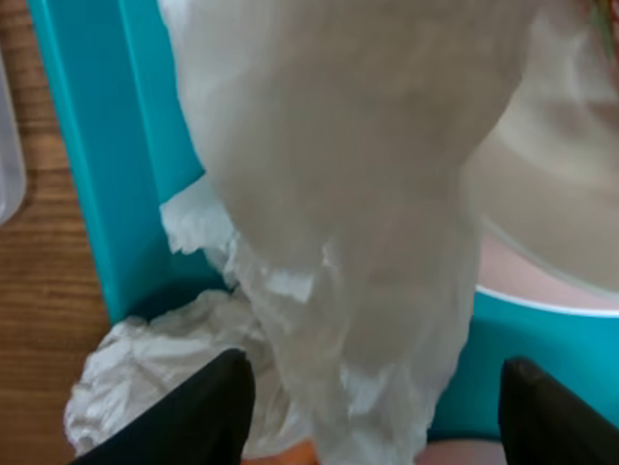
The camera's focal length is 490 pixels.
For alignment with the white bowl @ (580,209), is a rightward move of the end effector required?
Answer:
Yep
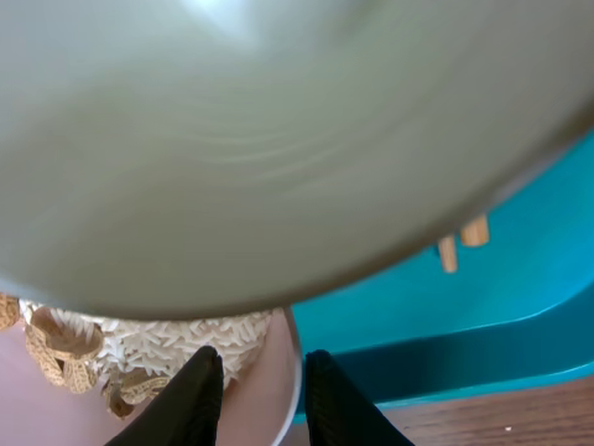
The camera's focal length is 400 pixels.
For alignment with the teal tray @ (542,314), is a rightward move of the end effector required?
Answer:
Yep
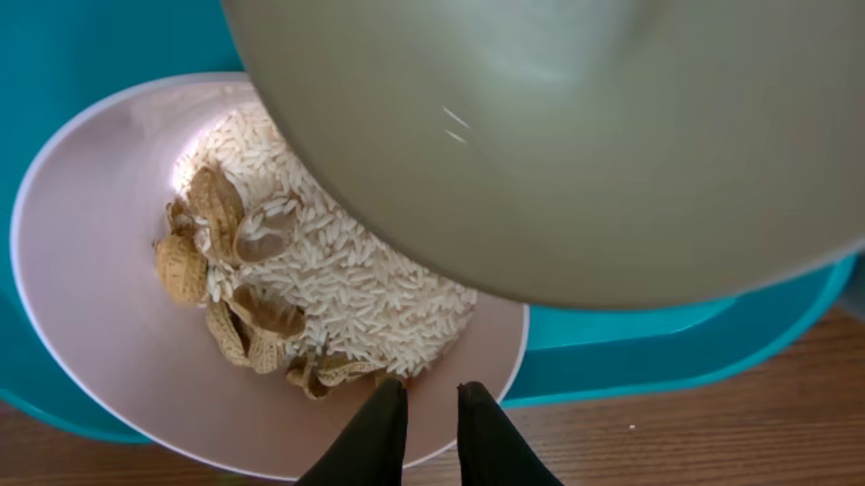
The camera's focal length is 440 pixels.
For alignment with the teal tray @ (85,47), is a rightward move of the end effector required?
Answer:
Nope
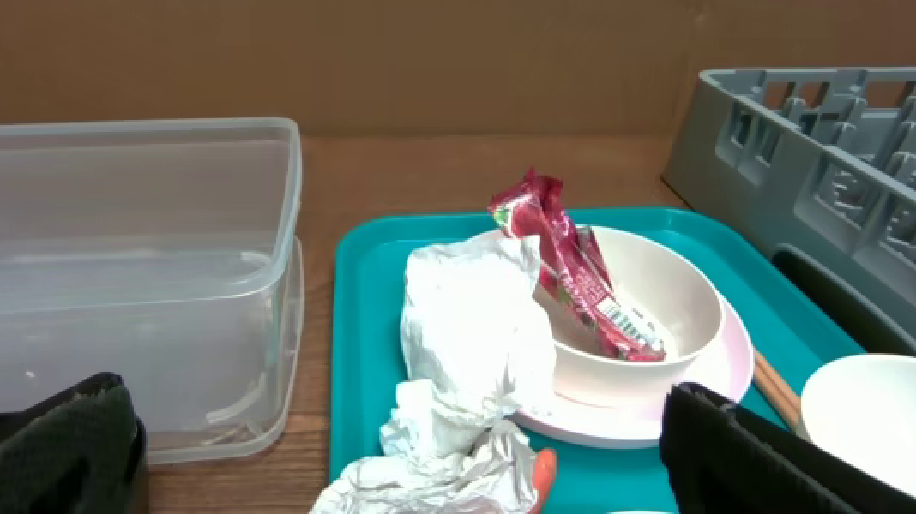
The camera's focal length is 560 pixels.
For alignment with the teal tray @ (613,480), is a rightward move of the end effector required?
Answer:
Yep
